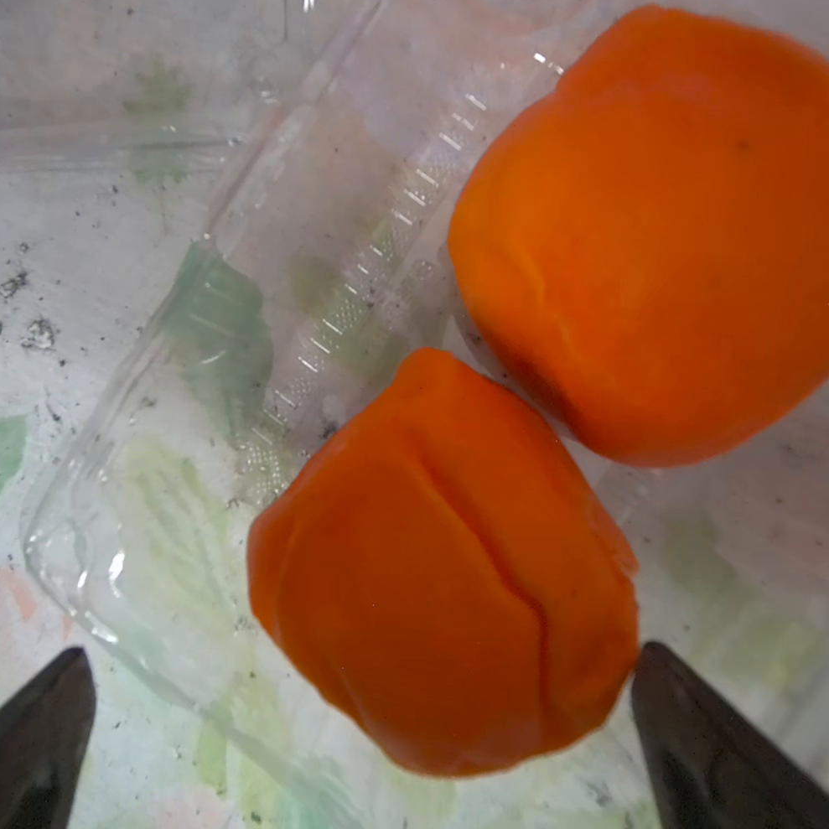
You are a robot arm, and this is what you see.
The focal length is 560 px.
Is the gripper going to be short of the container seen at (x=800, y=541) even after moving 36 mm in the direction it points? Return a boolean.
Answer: true
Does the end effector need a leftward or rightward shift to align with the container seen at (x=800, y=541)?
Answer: right
